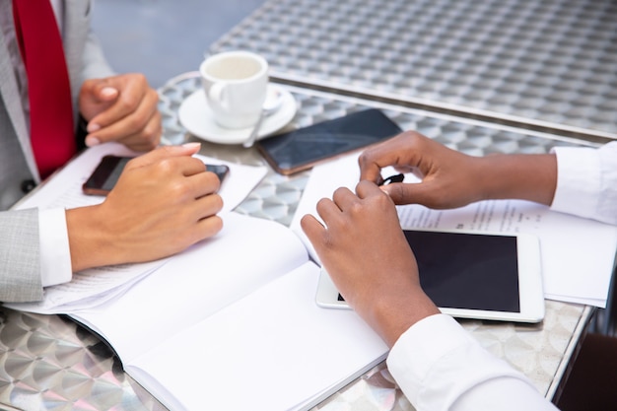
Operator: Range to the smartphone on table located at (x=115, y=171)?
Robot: 1.146 meters
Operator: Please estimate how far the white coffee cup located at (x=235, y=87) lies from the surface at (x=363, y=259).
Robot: 0.299 meters
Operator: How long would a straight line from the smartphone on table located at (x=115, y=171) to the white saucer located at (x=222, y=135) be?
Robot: 0.124 meters
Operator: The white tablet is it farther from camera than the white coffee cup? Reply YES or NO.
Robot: NO
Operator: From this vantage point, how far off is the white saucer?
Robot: 1.192 meters
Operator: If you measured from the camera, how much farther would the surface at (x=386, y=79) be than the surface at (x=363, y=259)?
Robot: 0.344 meters
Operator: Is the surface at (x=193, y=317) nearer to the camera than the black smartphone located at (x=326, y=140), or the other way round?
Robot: The surface at (x=193, y=317)
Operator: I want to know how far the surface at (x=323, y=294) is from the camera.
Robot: 0.984 meters
